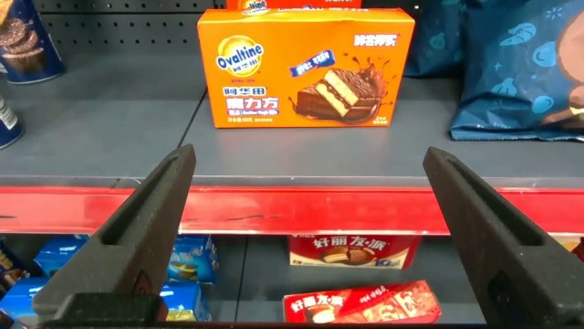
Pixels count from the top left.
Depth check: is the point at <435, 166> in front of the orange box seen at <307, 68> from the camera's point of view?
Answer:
Yes.
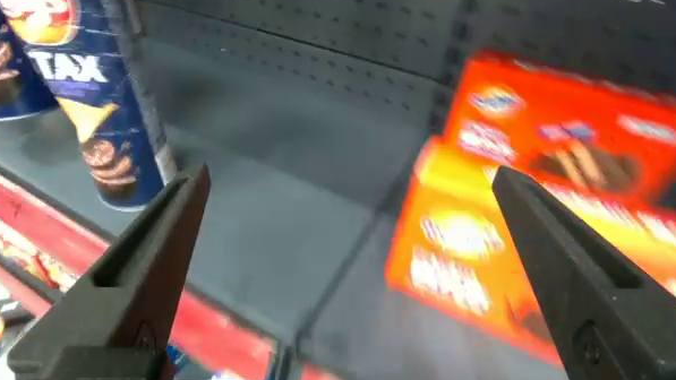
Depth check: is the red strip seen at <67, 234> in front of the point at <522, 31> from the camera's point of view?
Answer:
Yes.
